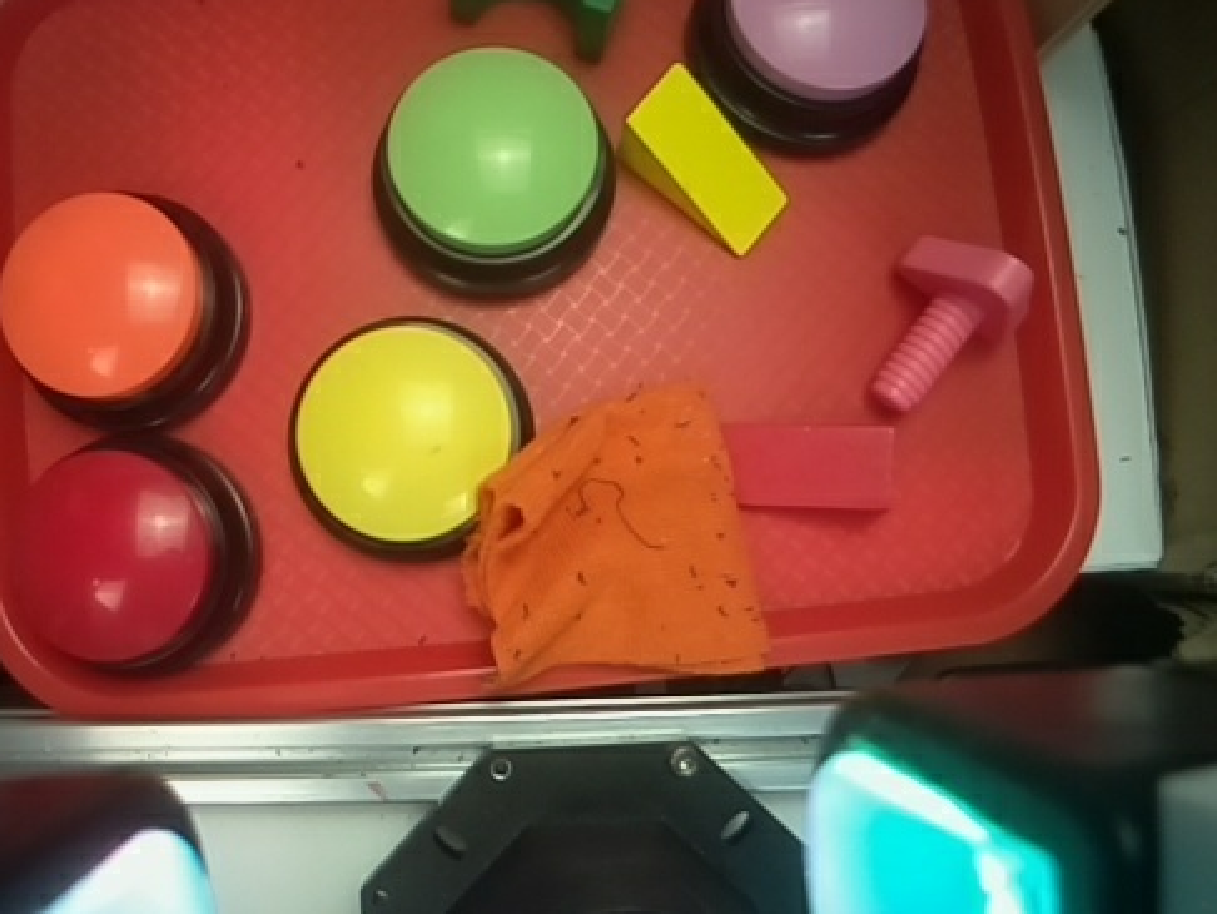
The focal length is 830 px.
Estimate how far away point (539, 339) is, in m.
0.303
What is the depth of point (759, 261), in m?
0.305
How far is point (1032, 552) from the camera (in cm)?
30.0
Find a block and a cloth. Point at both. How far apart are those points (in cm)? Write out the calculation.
Block: at (812, 467), depth ≈ 28.9 cm
Cloth: at (617, 539), depth ≈ 26.9 cm
Gap in the image plane ≈ 7.6 cm
Depth gap = 28.9 − 26.9 = 2.0 cm
Straight-line distance = √(gap in the image plane² + depth gap²) = √(7.6² + 2.0²) = 7.9 cm
